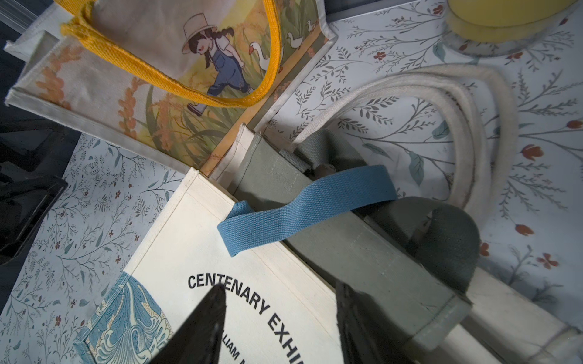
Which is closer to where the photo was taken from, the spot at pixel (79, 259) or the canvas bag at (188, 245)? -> the canvas bag at (188, 245)
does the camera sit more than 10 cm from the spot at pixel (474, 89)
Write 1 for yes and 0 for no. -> 1
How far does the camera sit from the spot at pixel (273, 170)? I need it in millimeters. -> approx. 237 mm
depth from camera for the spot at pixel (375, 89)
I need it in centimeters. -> approx. 25.4 cm
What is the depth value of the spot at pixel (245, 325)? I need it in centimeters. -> approx. 20.9 cm
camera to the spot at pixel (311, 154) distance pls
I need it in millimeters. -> approx. 228 mm
